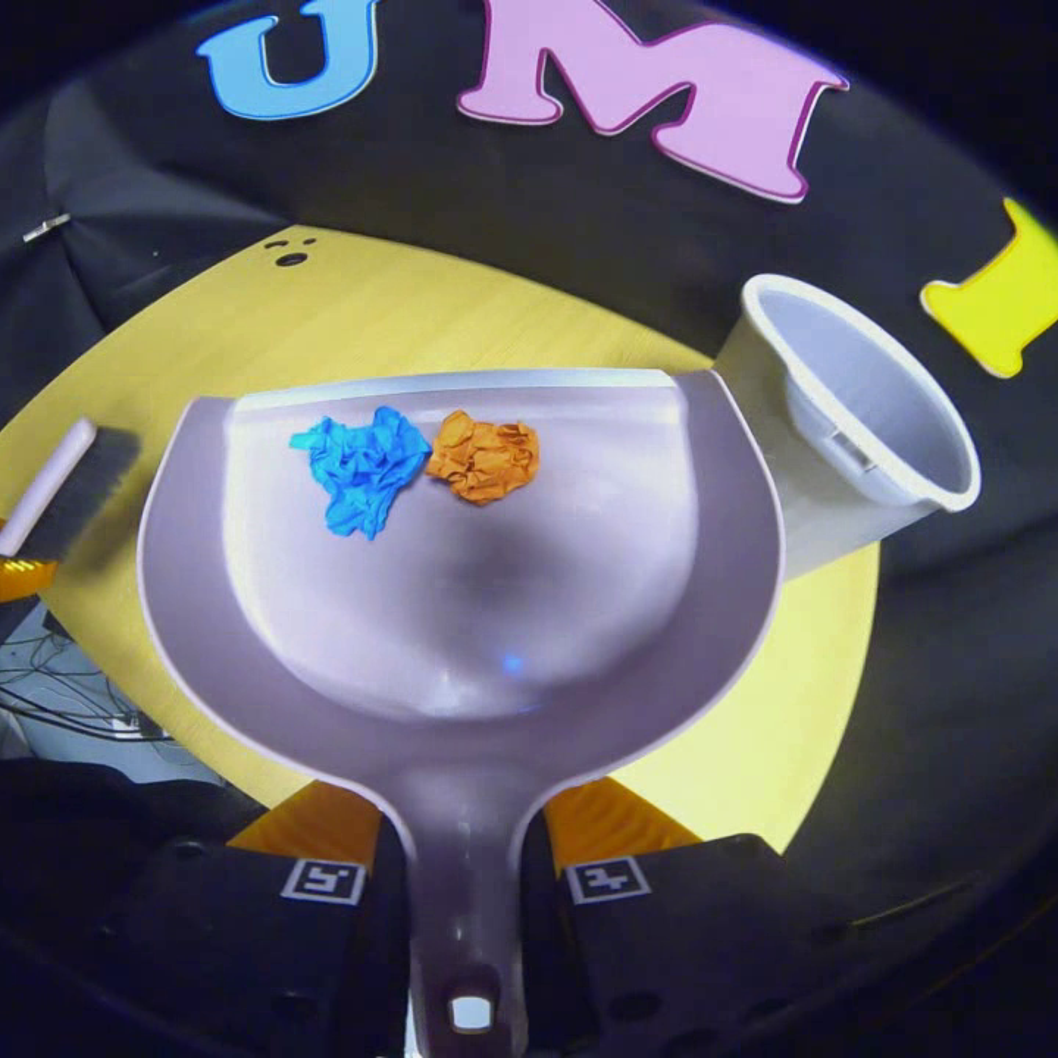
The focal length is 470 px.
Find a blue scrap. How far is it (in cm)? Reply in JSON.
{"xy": [363, 457], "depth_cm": 15.8}
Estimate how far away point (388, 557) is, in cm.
15.2
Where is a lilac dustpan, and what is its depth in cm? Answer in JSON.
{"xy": [454, 663], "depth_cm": 14.0}
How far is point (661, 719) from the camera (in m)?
0.100
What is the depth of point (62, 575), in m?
0.309
